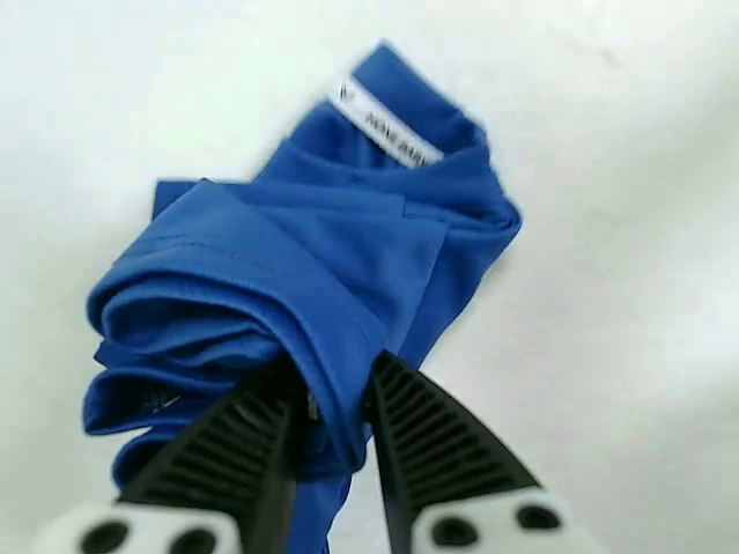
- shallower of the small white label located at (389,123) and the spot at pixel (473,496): The spot at pixel (473,496).
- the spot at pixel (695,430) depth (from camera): 8.8 in.
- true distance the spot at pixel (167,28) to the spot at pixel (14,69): 2.6 in.
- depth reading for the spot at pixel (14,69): 8.0 in.
